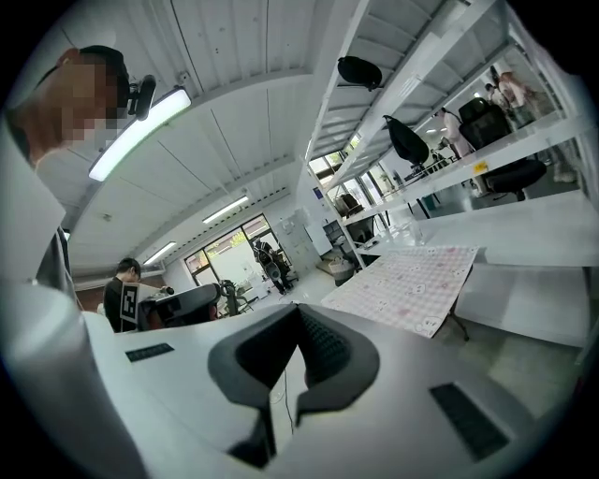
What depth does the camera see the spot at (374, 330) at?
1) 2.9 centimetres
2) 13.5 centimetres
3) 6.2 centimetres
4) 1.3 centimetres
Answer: 3
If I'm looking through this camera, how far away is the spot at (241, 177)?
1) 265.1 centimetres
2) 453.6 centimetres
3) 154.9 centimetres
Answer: 1
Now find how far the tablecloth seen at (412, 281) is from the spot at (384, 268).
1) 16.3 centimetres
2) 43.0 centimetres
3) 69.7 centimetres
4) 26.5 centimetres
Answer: 4
